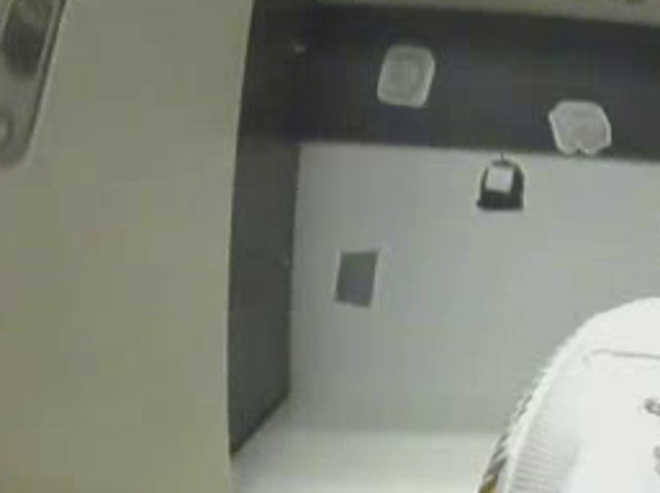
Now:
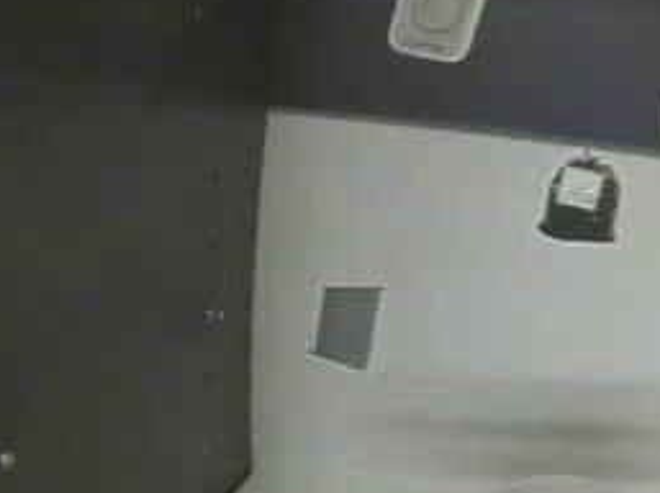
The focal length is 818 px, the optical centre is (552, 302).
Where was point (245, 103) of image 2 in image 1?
[287, 139]
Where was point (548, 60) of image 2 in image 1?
[476, 102]
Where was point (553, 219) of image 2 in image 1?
[484, 199]
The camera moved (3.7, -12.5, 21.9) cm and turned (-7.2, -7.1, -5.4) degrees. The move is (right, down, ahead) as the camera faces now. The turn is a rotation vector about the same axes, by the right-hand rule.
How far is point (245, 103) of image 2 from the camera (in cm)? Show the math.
Same point in image 1: (287, 139)
Lens distortion: too large to triangulate
Depth ~ 32.5 cm
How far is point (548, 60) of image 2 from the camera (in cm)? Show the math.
Same point in image 1: (476, 102)
Lens distortion: too large to triangulate
Depth ~ 38.4 cm
